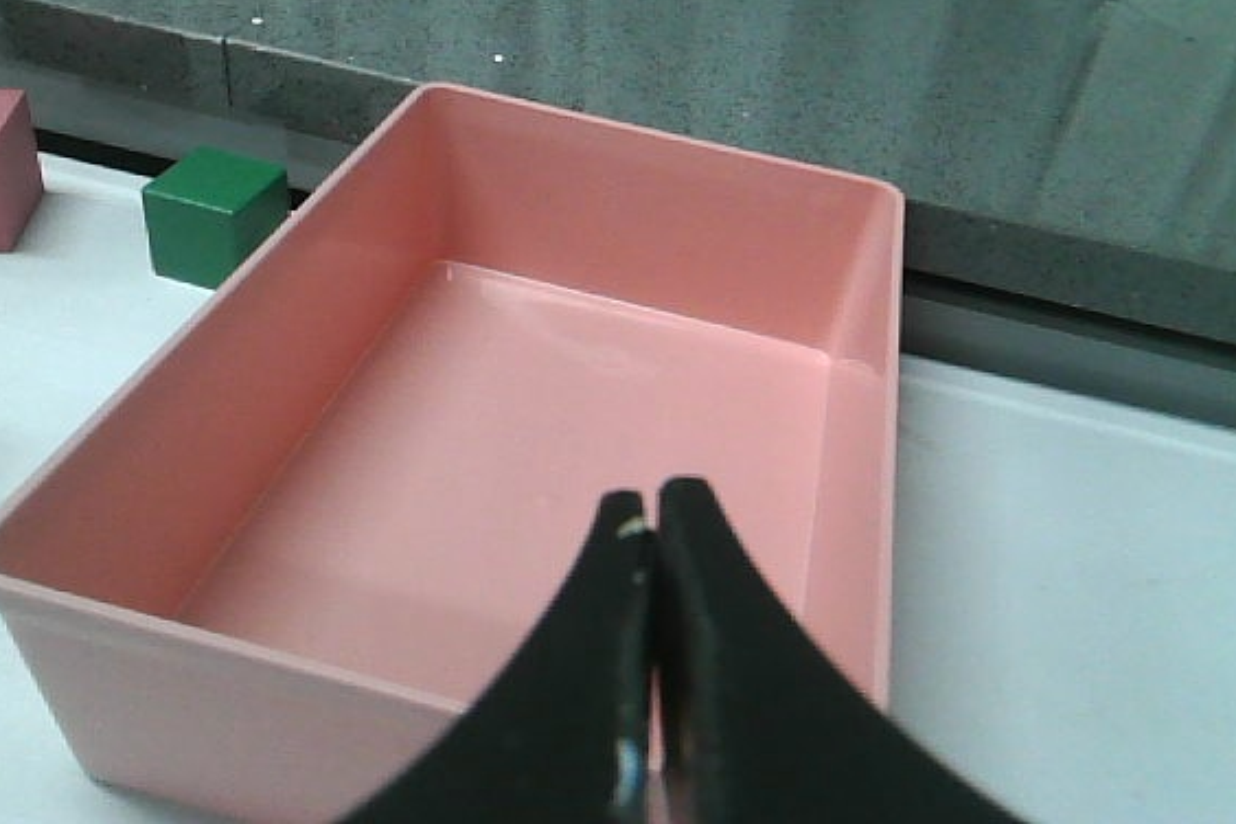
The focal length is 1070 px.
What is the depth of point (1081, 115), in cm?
62.1
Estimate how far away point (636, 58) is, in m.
0.61
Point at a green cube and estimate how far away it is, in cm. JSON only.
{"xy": [213, 204], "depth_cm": 51.4}
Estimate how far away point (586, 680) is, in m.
0.08
